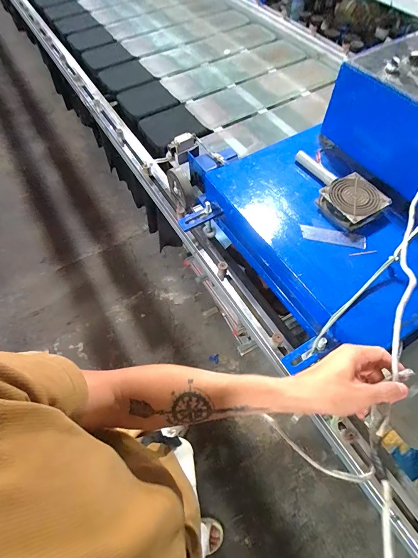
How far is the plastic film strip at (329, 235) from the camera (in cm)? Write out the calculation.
Edges: (300, 231), (365, 242)
Actual size ≈ 15.2 cm
Size in the image = √((365 - 300)² + (242 - 231)²) = 66 px
Focal length ≈ 310 px
Depth = focal length × actual size / size in the image = 310 × 15.2 / 66 = 71.4 cm
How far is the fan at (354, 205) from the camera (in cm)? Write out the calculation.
Edges: (330, 221), (372, 184)
Actual size ≈ 13.4 cm
Size in the image = √((372 - 330)² + (221 - 184)²) = 56 px
Depth = focal length × actual size / size in the image = 310 × 13.4 / 56 = 74.2 cm
